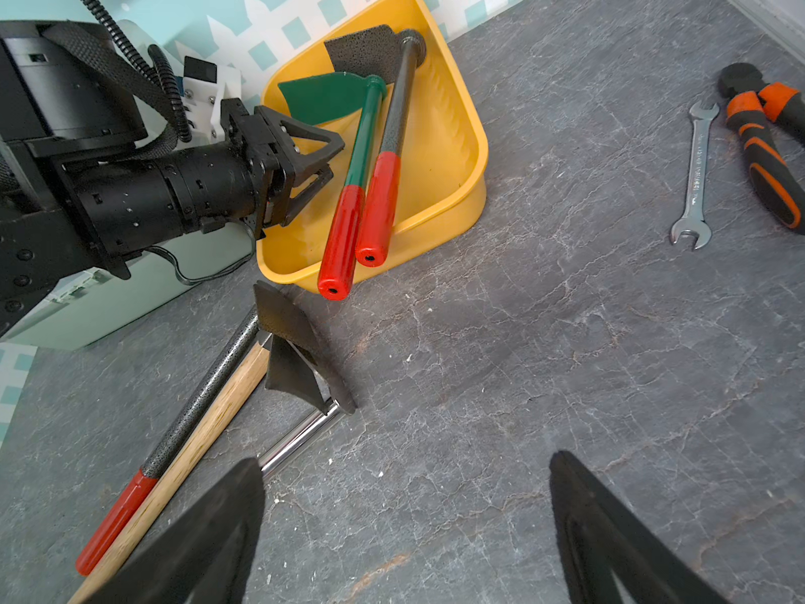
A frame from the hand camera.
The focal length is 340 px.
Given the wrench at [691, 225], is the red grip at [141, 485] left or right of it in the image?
left
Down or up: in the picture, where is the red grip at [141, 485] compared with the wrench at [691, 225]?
down
